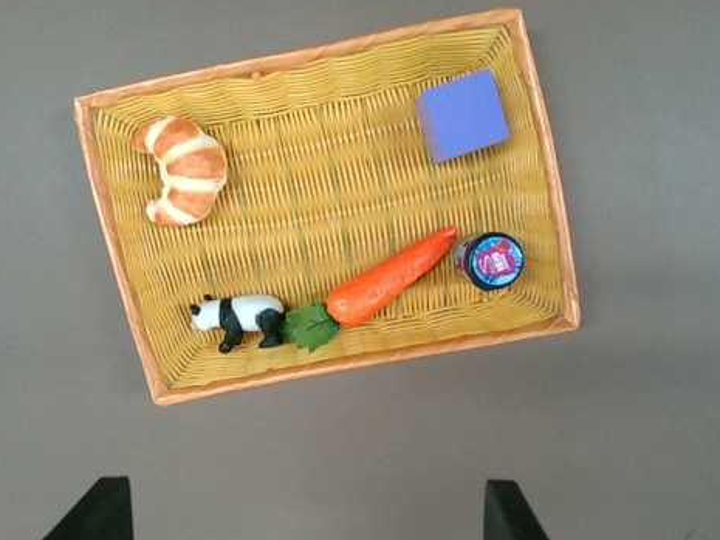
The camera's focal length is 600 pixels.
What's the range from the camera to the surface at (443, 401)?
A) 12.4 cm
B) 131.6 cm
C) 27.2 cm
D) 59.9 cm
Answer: D) 59.9 cm
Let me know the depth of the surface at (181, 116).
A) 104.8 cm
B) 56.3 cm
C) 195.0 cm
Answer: B) 56.3 cm
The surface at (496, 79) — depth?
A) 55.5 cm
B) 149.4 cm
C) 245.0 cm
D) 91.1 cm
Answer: A) 55.5 cm
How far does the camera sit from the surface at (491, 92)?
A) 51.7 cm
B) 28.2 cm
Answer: A) 51.7 cm
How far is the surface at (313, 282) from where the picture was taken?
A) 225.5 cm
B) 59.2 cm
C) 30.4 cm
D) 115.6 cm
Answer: B) 59.2 cm
